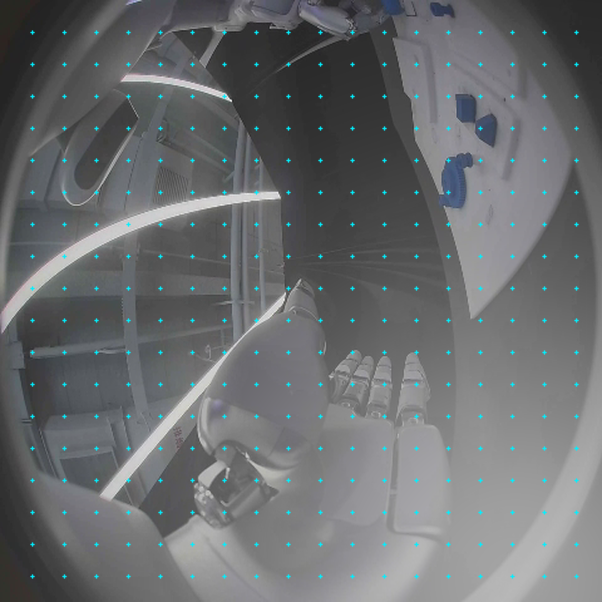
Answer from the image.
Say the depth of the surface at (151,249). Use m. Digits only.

1.50

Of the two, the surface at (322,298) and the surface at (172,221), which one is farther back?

surface at (172,221)

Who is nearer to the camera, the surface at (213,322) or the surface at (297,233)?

surface at (297,233)

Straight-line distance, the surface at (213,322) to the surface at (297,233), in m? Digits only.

1.50

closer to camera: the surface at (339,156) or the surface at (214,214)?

surface at (339,156)

